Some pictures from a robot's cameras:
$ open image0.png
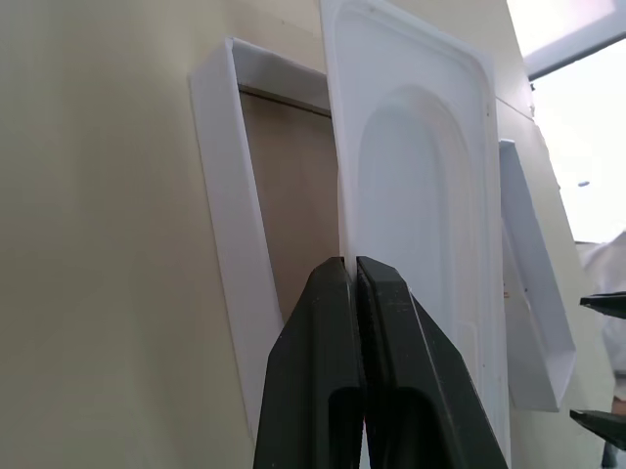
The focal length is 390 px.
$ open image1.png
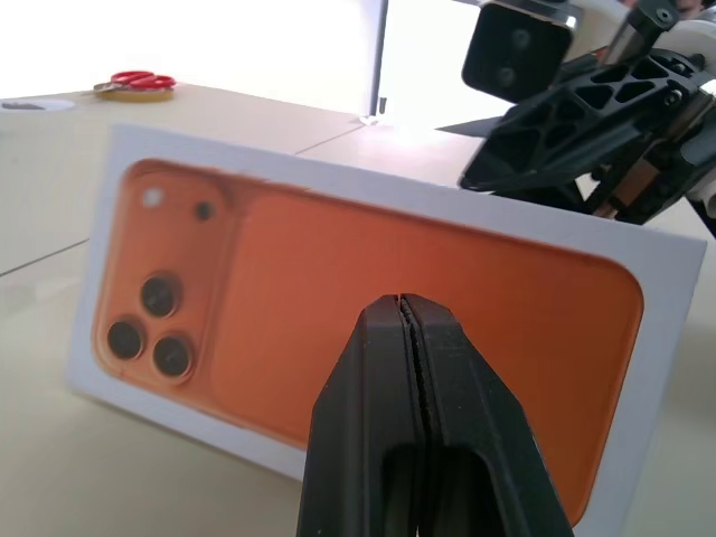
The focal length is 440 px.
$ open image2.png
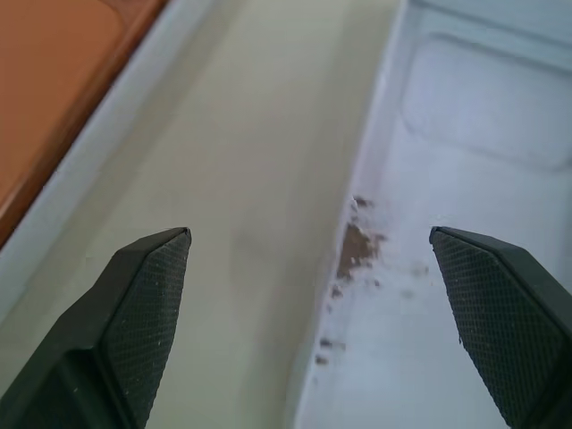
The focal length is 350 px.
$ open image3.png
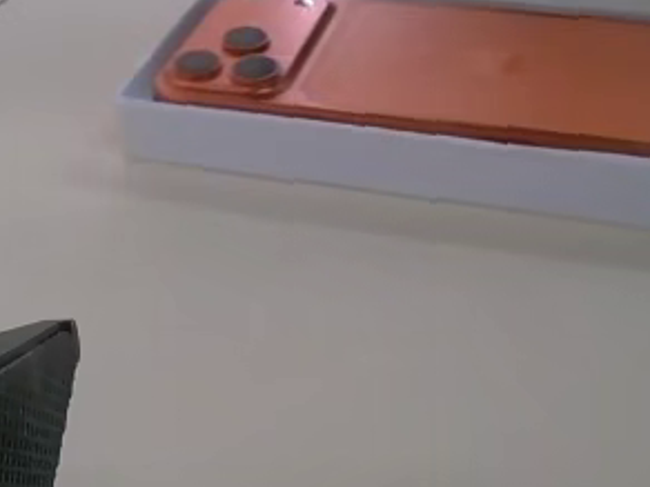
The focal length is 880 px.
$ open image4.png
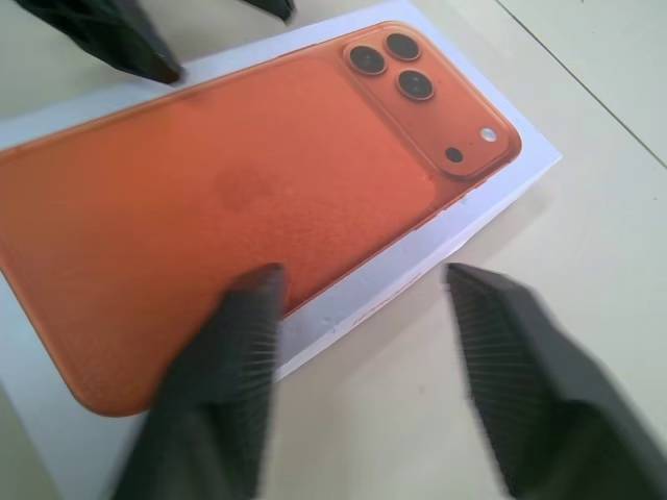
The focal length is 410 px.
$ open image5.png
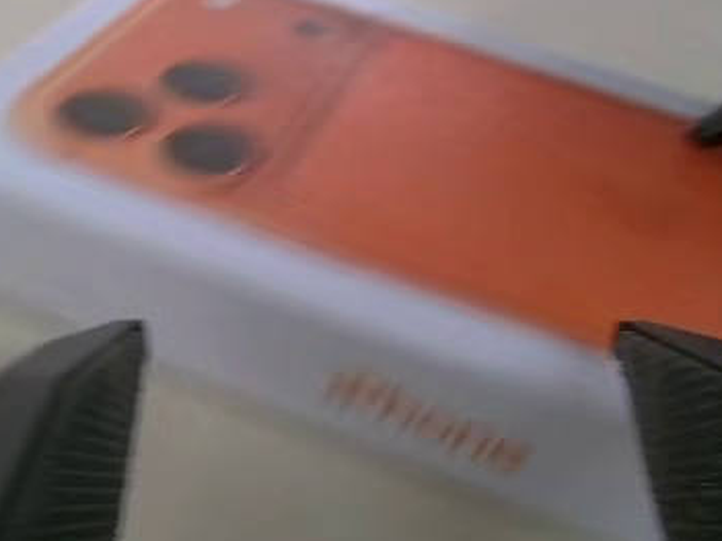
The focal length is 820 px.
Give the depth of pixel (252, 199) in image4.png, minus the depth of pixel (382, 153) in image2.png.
-29 mm
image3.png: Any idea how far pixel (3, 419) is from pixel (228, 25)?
~237 mm
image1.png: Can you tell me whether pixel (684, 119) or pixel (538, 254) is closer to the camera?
pixel (538, 254)
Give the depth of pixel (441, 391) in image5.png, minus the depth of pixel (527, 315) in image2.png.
58 mm
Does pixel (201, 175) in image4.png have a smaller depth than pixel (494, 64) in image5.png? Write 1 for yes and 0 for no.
1
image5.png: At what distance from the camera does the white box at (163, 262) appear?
~125 mm
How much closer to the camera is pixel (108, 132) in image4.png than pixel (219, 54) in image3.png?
163 mm
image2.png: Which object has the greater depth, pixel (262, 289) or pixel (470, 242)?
pixel (262, 289)
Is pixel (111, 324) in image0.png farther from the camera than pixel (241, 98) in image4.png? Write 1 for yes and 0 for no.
0
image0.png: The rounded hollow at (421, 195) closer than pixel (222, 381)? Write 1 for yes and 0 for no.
0
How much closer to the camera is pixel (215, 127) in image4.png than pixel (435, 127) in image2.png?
24 mm
